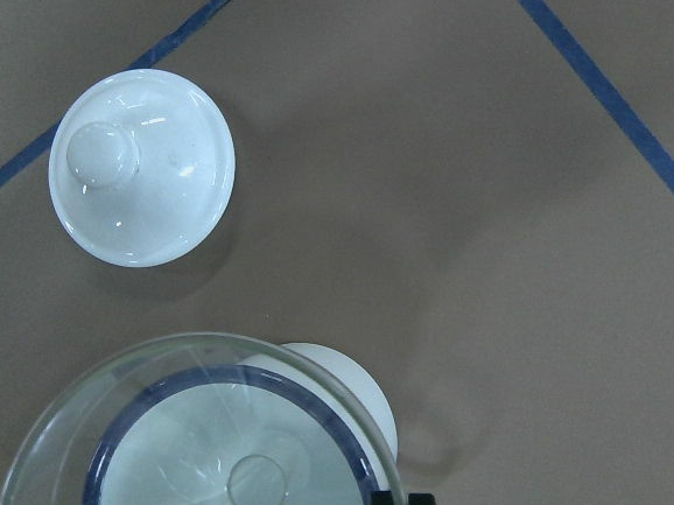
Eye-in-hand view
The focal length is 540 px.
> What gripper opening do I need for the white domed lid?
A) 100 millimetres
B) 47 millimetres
A)
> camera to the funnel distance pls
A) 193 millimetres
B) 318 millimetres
A)
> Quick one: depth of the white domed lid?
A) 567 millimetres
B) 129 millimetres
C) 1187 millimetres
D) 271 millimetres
D)
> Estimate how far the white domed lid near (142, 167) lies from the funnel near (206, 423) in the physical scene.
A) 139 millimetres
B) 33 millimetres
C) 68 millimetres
A)
